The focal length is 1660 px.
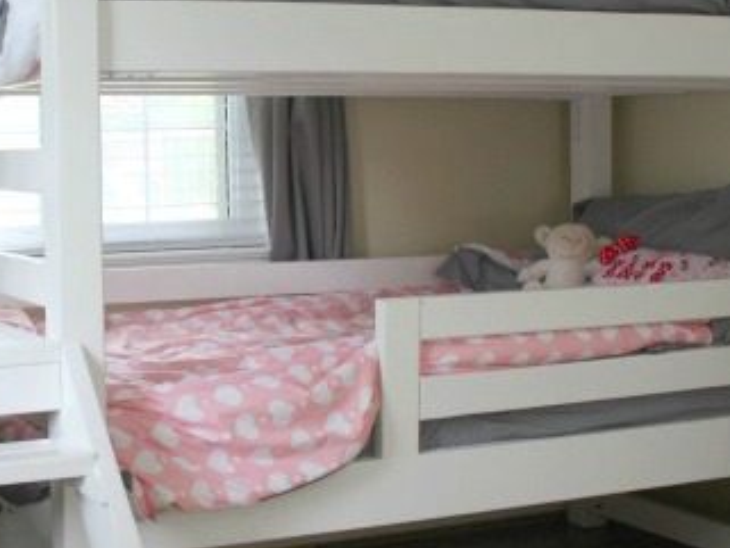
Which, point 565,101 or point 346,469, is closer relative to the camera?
point 346,469

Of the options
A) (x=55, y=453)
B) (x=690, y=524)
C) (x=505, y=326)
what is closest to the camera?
(x=55, y=453)

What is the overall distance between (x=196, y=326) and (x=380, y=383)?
29.8 inches

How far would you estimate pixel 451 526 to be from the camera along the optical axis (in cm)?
433

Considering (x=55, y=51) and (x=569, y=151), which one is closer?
(x=55, y=51)

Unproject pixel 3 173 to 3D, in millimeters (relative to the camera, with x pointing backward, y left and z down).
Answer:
(-2892, 634, -176)

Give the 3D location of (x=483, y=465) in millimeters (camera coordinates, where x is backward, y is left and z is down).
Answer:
(-2920, -206, 334)

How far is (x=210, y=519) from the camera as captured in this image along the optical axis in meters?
2.69

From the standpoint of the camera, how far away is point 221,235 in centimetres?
405

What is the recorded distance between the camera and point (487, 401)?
115 inches

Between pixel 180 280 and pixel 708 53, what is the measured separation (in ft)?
4.25

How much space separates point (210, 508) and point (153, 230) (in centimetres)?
145

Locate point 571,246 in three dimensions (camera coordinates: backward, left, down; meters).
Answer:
(-3.59, -0.44, -0.06)

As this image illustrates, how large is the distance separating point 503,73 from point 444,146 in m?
1.41

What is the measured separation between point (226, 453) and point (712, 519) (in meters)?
1.73

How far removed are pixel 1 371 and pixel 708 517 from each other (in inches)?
82.7

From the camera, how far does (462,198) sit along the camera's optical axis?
14.1ft

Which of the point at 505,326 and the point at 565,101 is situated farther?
the point at 565,101

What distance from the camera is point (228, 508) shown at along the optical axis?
268 cm

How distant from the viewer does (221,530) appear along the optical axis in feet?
8.88

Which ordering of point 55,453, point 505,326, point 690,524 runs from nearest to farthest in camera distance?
point 55,453, point 505,326, point 690,524

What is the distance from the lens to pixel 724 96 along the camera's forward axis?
397 centimetres

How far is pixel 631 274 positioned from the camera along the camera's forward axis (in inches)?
140
